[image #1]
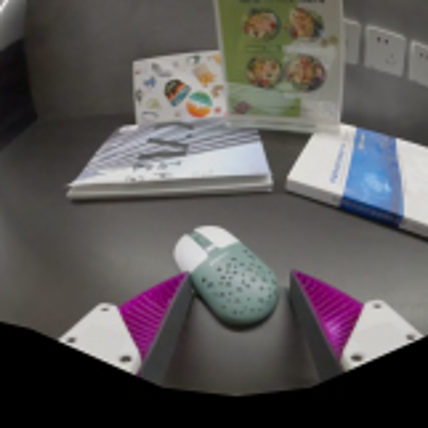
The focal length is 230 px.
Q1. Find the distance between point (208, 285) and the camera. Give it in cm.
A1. 17.1

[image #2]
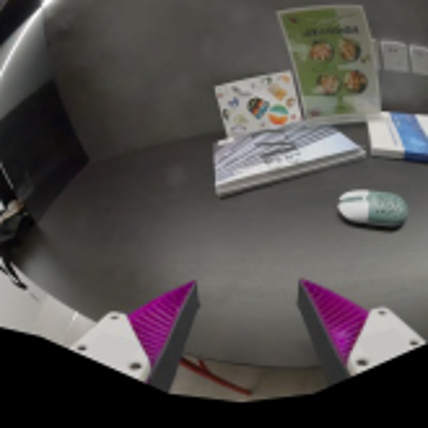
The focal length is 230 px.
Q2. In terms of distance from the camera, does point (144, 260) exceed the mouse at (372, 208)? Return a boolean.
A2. true

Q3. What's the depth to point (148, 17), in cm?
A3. 45.3

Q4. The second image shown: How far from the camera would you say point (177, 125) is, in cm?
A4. 69.2

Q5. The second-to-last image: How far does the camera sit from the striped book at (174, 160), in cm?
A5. 33.7

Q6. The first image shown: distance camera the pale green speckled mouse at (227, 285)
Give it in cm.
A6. 16.4

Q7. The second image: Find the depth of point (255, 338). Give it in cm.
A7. 21.1

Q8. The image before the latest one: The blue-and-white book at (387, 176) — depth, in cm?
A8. 25.3

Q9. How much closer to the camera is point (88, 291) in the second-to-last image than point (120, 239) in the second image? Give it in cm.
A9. 20.4

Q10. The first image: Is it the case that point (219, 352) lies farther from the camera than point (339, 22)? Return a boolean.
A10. false

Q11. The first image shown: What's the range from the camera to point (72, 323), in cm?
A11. 17.6

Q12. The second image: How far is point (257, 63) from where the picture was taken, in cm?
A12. 49.8

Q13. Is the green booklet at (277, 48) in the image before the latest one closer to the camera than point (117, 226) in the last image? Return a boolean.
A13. true

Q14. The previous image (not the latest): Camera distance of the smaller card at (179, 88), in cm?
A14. 42.9

